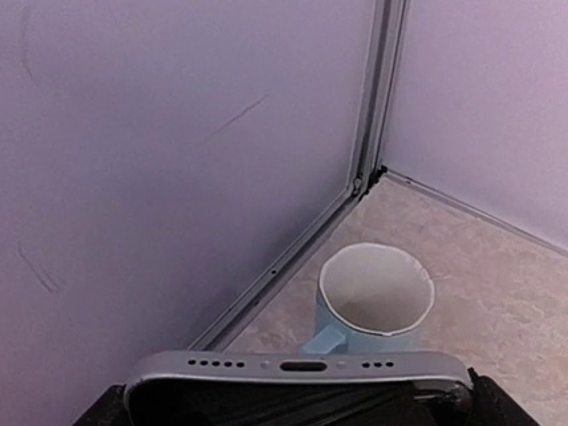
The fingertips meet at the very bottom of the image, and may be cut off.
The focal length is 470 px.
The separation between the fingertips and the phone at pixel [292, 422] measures 0.018 m.
